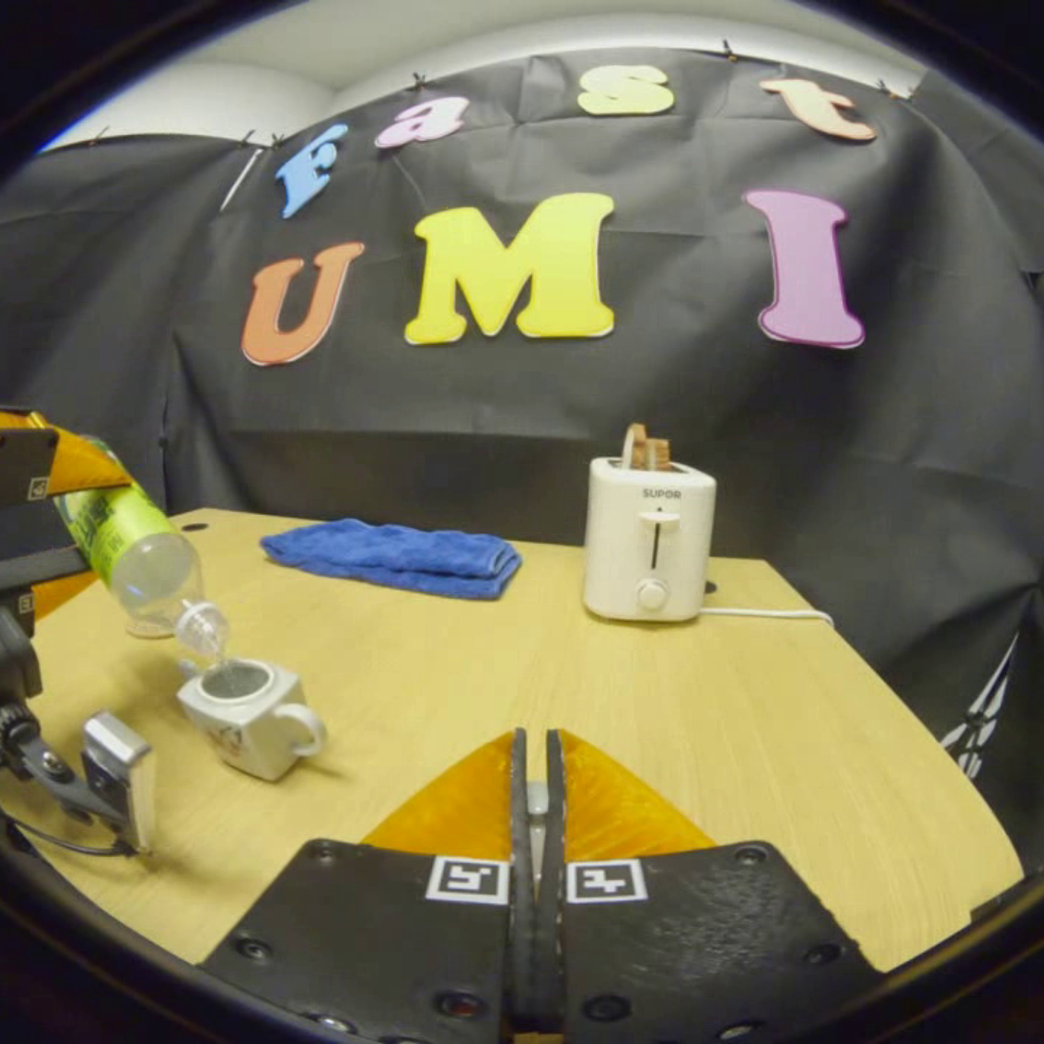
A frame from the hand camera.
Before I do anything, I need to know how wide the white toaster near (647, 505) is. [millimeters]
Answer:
125 millimeters
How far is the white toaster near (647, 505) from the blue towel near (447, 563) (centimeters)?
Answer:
25.9 centimeters
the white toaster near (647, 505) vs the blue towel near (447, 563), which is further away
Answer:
the blue towel
